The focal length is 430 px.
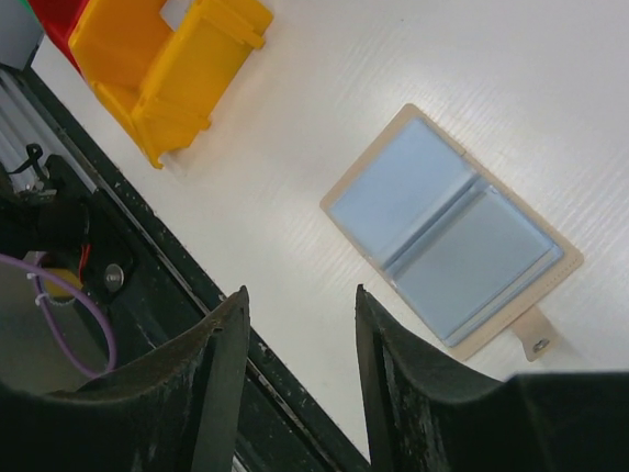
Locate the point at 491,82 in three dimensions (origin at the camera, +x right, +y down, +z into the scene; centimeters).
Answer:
(11.9, -10.3, 29.0)

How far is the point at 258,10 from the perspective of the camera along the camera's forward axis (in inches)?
14.22

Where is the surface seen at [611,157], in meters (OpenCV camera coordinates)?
(0.179, -0.047, 0.255)

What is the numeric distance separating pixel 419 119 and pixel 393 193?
0.06 meters

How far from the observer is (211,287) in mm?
400

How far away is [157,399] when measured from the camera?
6.5 centimetres

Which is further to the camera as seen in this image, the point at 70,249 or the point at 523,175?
the point at 70,249

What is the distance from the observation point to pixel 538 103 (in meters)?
0.28

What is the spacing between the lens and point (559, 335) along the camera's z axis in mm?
263

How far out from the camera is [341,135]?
34.1cm

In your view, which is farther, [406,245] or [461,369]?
[406,245]

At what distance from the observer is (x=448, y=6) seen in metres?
0.31

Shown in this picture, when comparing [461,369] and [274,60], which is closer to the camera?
[461,369]

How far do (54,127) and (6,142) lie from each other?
0.11m

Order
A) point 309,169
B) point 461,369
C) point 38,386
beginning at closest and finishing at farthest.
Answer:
1. point 461,369
2. point 309,169
3. point 38,386

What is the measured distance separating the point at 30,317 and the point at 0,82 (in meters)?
0.33

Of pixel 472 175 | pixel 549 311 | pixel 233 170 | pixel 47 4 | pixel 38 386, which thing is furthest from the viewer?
pixel 38 386

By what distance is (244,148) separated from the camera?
1.269 feet

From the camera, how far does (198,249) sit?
0.41m

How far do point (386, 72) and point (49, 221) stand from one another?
13.98 inches

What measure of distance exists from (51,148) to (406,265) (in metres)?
0.47

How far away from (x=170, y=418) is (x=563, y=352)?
0.26 m

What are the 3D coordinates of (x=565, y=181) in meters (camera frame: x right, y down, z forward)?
(0.157, -0.034, 0.266)
